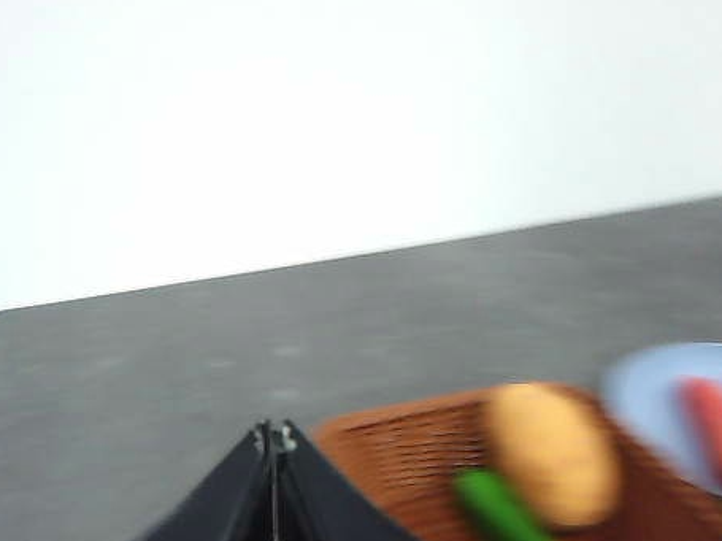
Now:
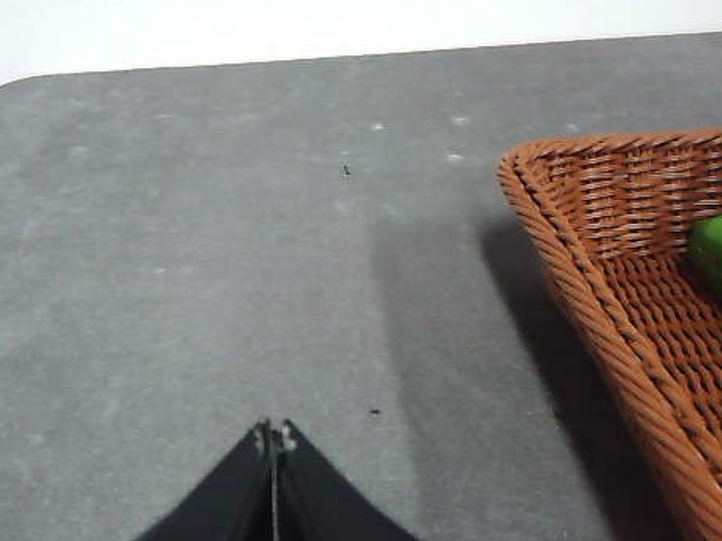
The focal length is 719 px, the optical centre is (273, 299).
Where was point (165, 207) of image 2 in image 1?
[38, 484]
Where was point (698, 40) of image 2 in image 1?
[467, 246]
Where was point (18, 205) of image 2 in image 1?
out of view
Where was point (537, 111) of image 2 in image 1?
[347, 337]
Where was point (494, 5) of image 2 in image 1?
[305, 233]
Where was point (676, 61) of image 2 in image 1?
[451, 271]
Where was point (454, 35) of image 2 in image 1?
[276, 258]
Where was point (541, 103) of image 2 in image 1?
[350, 328]
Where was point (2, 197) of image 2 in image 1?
out of view
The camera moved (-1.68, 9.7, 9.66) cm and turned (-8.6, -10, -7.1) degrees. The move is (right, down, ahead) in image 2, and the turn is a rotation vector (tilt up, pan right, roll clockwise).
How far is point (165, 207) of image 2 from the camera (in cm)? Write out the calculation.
In image 1: (38, 484)
Lens distortion: small
Without the rotation = (38, 484) rotated by (8.6, 10, 7.1) degrees = (161, 346)
Disparity in y = 346 - 207 = 139 px
Pixels from centre = 346 - 299 = 47 px
Depth = (focal length * move down - pixels from centre * move ahead) / disparity = (719 * 9.7 - 47 * 9.66) / 139 = (6974.3 - 454.02) / 139 = 6520.28 / 139 = 46.9 cm
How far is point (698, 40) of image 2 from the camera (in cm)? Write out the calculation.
In image 1: (467, 246)
Lens distortion: small
Without the rotation = (467, 246) rotated by (8.6, 10, 7.1) degrees = (628, 163)
Disparity in y = 163 - 40 = 123 px
Pixels from centre = 163 - 299 = -136 px
Depth = (focal length * move down - pixels from centre * move ahead) / disparity = (719 * 9.7 - (-136) * 9.66) / 123 = (6974.3 - (-1313.76)) / 123 = 8288.06 / 123 = 67.4 cm
